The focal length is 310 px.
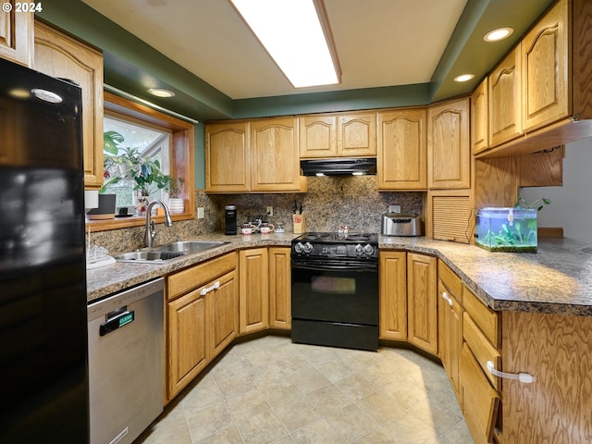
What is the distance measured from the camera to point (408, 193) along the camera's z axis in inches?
123

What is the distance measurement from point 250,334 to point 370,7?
8.55 ft

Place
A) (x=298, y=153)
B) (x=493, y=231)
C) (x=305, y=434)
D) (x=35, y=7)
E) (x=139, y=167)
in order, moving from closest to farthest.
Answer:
1. (x=35, y=7)
2. (x=305, y=434)
3. (x=493, y=231)
4. (x=139, y=167)
5. (x=298, y=153)

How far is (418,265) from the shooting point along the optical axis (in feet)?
7.98

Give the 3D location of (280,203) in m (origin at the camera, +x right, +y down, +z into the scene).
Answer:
(-0.17, -0.20, 3.43)

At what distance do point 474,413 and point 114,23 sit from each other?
2.74m

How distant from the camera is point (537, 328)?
1140 mm

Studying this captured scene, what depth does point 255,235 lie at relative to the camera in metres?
3.15

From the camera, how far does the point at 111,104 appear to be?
2170 mm

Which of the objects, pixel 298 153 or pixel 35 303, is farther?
pixel 298 153

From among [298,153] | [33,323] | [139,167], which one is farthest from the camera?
[298,153]

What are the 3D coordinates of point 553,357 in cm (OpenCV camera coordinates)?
(94, 49, 113)

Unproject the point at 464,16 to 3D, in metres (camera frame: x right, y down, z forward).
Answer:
(0.91, -1.11, 1.68)

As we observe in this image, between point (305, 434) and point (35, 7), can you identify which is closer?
point (35, 7)

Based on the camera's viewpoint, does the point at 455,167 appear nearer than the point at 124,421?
No

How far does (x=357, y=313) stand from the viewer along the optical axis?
2609mm

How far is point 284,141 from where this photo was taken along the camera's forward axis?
3.07 meters

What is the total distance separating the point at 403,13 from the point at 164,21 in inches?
53.1

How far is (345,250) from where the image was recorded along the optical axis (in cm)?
262

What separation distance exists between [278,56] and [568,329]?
75.8 inches

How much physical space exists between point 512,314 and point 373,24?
5.55 ft

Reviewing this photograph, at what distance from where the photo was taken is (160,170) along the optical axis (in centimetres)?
293

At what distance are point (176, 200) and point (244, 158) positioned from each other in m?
0.79
